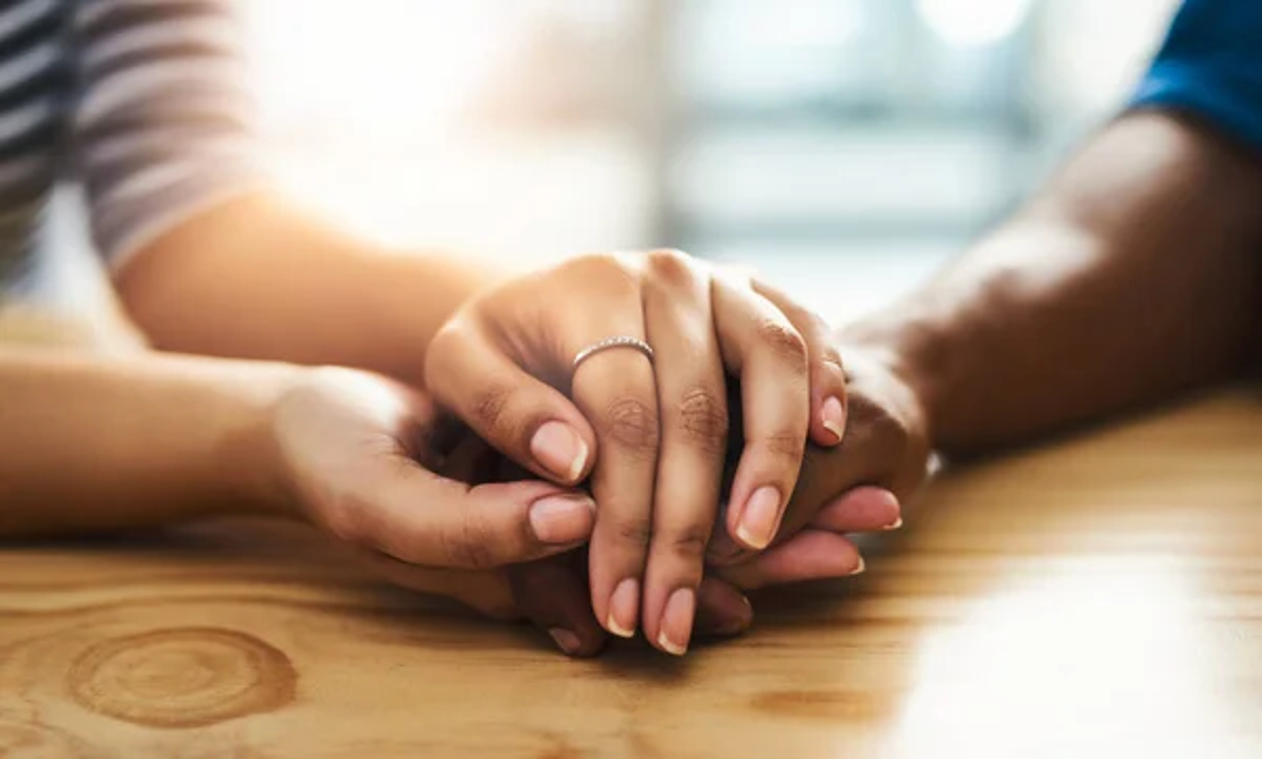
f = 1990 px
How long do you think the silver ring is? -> 1.8 centimeters
